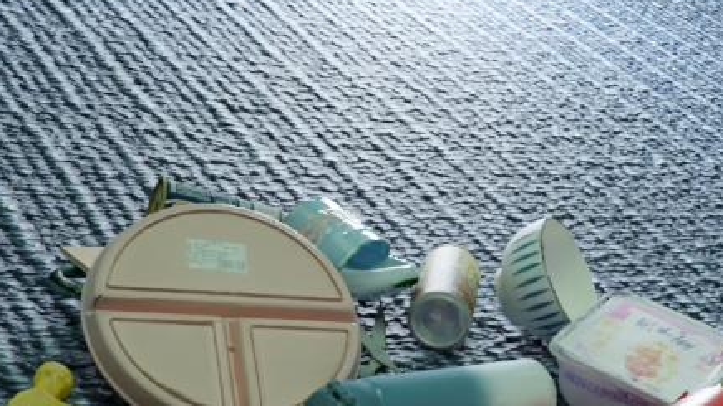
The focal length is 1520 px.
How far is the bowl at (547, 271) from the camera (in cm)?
141.3
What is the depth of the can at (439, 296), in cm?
138.7
